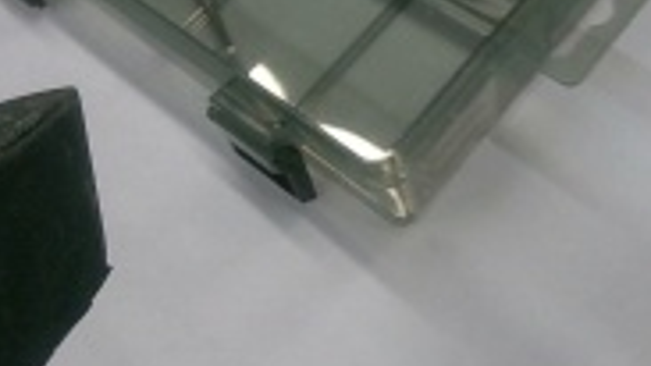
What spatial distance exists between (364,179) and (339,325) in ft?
0.139

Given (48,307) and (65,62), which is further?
(65,62)

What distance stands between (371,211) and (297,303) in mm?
30

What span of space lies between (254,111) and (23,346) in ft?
0.370

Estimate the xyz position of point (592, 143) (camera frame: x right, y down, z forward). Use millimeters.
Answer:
(70, -10, 195)

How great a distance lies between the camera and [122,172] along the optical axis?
22.6cm

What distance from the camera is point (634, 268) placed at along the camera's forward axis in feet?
0.587

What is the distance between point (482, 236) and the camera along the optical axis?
0.192 m

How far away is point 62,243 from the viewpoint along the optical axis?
0.284 feet

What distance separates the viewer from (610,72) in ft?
0.663

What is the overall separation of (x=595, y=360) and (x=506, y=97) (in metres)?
0.069

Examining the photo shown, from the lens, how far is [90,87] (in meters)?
0.241

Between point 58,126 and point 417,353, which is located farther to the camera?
point 417,353

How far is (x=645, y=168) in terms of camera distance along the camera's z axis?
0.188 m

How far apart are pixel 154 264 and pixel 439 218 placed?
0.075m

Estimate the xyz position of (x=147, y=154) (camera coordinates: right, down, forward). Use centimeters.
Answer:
(-4.9, -0.9, 22.6)

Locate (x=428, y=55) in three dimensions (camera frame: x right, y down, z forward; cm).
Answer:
(3.0, -3.7, 21.7)

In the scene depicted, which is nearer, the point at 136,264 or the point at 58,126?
the point at 58,126

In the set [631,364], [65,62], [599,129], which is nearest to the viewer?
[631,364]

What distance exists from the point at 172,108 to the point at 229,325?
0.224 feet

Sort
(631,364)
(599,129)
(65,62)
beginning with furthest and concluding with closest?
(65,62), (599,129), (631,364)

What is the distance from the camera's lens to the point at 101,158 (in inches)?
9.04

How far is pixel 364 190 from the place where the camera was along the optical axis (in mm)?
197
